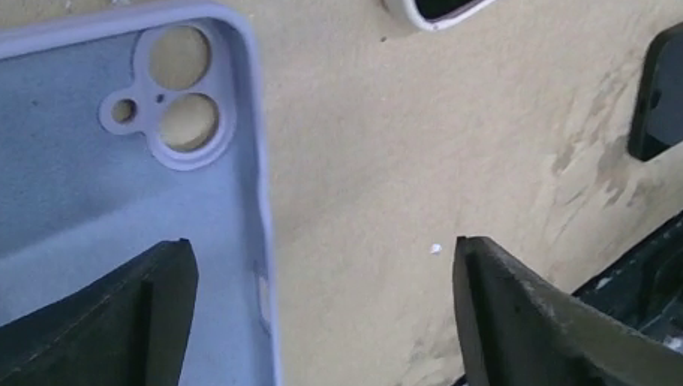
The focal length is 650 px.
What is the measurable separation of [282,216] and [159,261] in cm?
7.9

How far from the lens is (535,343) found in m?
0.091

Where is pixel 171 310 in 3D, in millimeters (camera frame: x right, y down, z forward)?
(-34, 23, 131)

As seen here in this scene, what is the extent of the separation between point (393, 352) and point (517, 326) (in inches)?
7.27

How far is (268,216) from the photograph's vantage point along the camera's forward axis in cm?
19.1

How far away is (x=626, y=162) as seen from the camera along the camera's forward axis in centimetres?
33.5

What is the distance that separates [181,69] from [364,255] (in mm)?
106

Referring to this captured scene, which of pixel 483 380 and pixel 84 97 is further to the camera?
pixel 84 97

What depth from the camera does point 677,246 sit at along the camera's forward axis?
41.5 cm

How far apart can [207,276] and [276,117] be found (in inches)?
2.04

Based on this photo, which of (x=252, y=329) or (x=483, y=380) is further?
(x=252, y=329)

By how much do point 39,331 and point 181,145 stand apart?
0.084m

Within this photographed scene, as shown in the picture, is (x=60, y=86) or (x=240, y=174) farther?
(x=240, y=174)

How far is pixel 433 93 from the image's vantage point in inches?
8.60

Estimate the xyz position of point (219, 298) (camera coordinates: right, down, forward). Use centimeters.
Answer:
(-3.7, 3.2, 20.2)

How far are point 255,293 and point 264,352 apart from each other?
0.026 m

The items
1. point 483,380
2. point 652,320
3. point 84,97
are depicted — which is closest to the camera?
point 483,380

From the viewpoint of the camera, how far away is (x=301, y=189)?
203 mm

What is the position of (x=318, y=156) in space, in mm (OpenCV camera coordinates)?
(-7, -12, 200)

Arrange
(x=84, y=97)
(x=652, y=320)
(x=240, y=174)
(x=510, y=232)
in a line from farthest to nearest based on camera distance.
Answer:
(x=652, y=320) > (x=510, y=232) > (x=240, y=174) > (x=84, y=97)

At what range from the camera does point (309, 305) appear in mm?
232

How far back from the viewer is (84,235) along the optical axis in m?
0.164

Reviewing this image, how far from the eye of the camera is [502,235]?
0.955 feet
